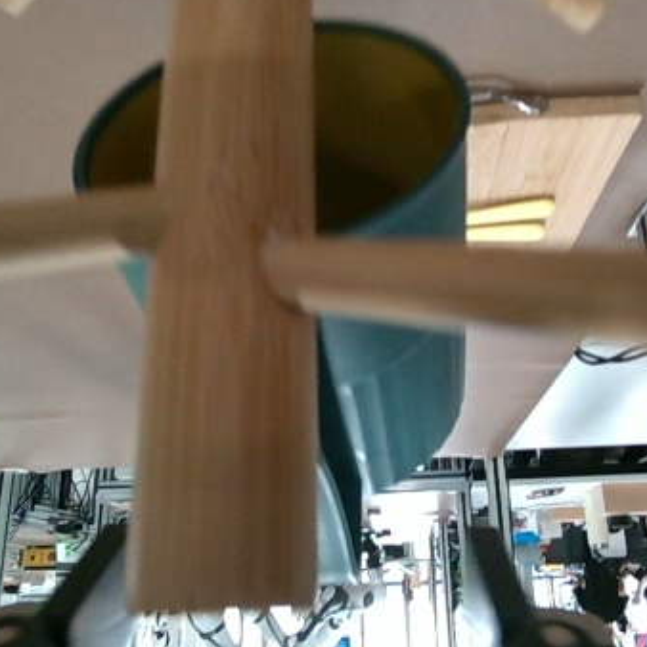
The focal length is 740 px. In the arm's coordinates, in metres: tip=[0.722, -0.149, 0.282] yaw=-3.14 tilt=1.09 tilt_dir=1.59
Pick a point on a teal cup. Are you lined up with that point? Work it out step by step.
Teal cup: at (389, 92)
Where the gripper would land if lowered straight down: above the picture
Offset right in the picture ≈ 0.024 m
Offset up in the picture ≈ 0.047 m (measured in the arm's xy plane; from this camera angle, the point appears below the landing spot)
Picture right, in the arm's axes = (cos(yaw), sin(yaw)) = (cos(-3.14), sin(-3.14)) = (-1.000, -0.002)
Picture up, in the arm's axes = (-sin(yaw), cos(yaw)) = (0.002, -1.000)
Move = offset right × picture right + offset up × picture up = 0.024 × (-1.000, -0.002) + 0.047 × (0.002, -1.000) = (-0.024, -0.047) m
New position = tip + move = (0.722, -0.149) + (-0.024, -0.047) = (0.698, -0.196) m
Distance to move = √((-0.024)² + (-0.047)²) = 0.053 m
Lined up (within 0.02 m)? 0.053 ≥ 0.02, so no
